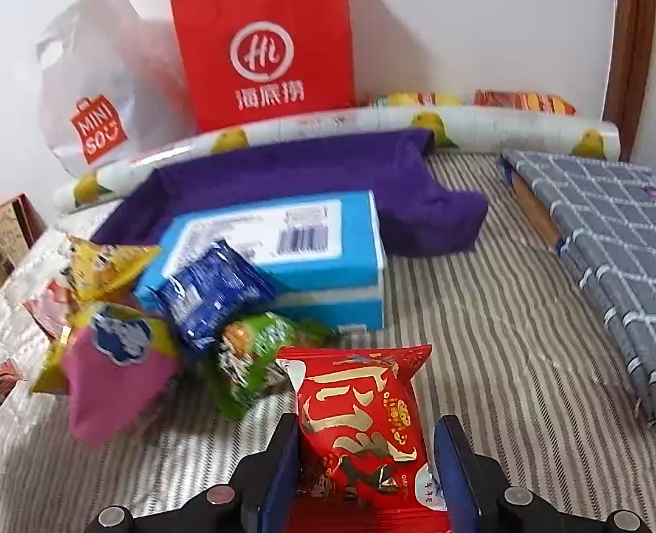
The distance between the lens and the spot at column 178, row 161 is 18.5 inches.
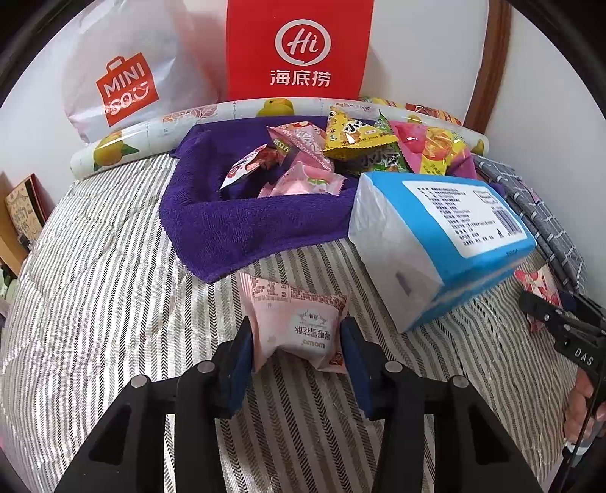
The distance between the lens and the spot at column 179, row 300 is 5.2 inches.
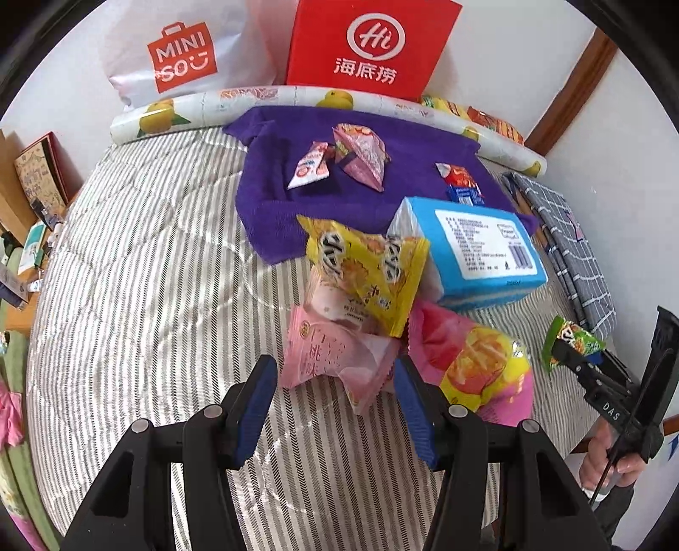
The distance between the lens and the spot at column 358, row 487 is 5.7 inches.
